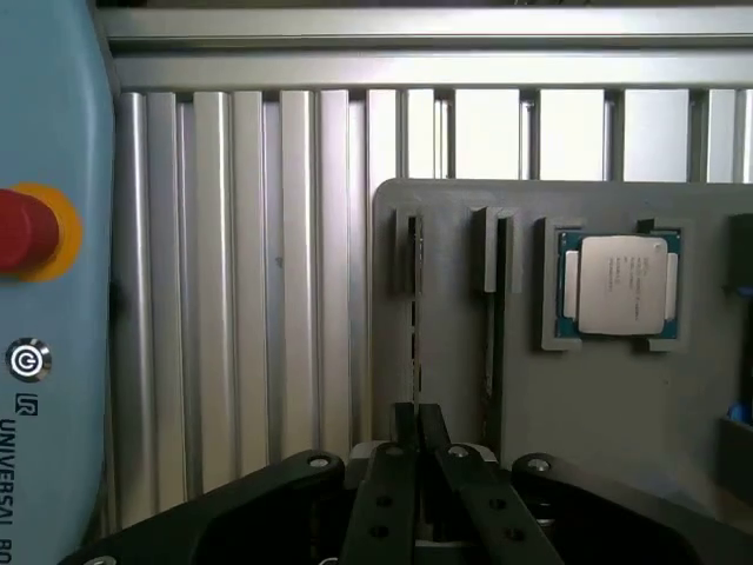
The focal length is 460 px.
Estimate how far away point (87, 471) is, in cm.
18.3
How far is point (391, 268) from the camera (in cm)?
21.3
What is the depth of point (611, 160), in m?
0.216
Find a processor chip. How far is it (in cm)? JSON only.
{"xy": [624, 267], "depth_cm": 19.6}
